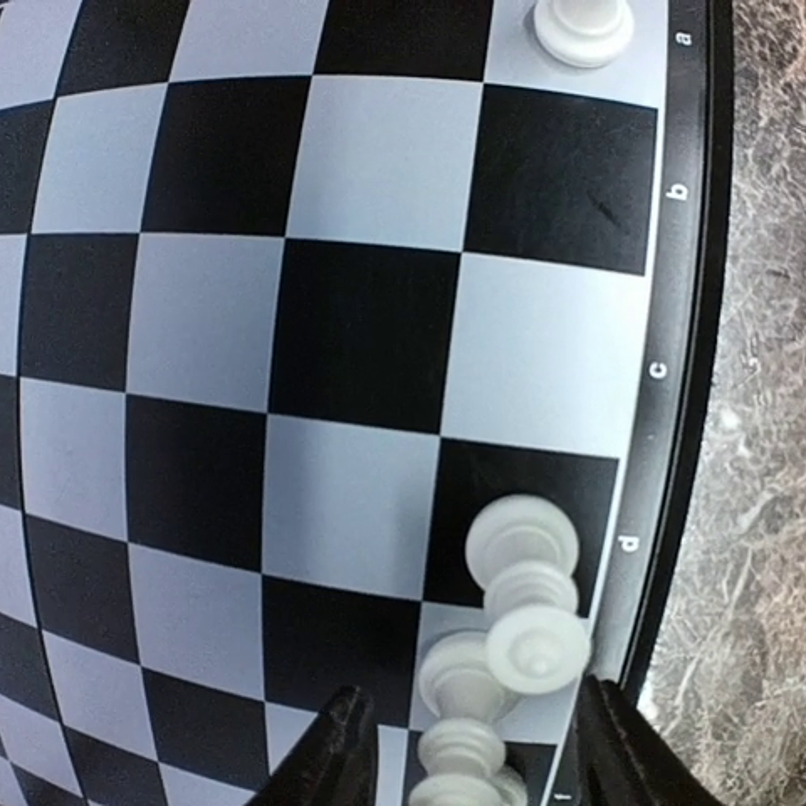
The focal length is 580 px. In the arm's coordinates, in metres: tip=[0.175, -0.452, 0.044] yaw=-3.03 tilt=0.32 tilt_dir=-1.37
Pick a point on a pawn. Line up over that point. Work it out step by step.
Pawn: at (529, 662)
Going straight down, the gripper lands at: (477, 710)
Gap right in the image ≈ 0.007 m
Gap up in the image ≈ 0.026 m
Image right, in the arm's axes = (cos(yaw), sin(yaw)) = (cos(-3.03), sin(-3.03)) = (-0.994, -0.111)
Image up, in the arm's axes = (-sin(yaw), cos(yaw)) = (0.111, -0.994)
Move = gap right * image right + gap up * image up = 0.007 * (-0.994, -0.111) + 0.026 * (0.111, -0.994) = (-0.004, -0.027) m
Goal = tip + move = (0.175, -0.452) + (-0.004, -0.027) = (0.171, -0.479) m
Distance to move = sqrt((-0.004)^2 + (-0.027)^2) = 0.027 m
Already lined up (within 0.02 m)? 0.027 >= 0.02, so no
